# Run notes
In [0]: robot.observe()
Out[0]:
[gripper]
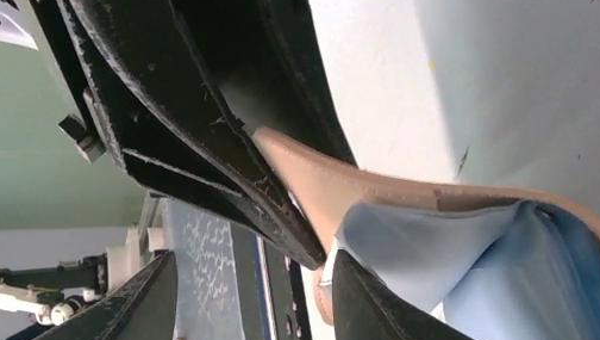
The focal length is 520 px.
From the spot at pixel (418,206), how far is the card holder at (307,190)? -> 3.3cm
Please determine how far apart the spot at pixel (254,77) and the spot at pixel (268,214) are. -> 4.5cm
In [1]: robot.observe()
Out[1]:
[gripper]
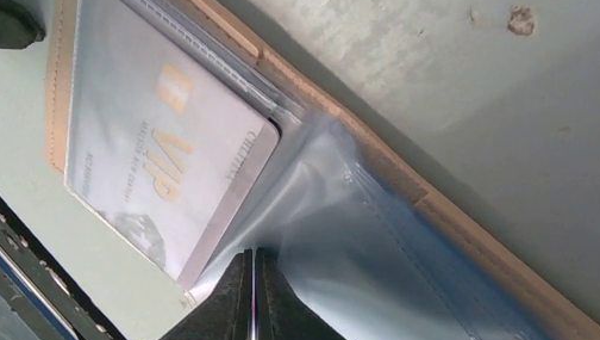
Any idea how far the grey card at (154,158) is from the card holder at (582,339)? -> 10.4cm
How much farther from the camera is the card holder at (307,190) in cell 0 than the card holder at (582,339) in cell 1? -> 5.5cm
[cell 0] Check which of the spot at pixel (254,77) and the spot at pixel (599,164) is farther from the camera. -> the spot at pixel (254,77)
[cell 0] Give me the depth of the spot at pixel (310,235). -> 17.0cm
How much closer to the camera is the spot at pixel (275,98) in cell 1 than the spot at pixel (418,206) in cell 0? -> 3.8cm
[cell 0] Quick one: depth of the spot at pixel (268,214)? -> 16.9cm
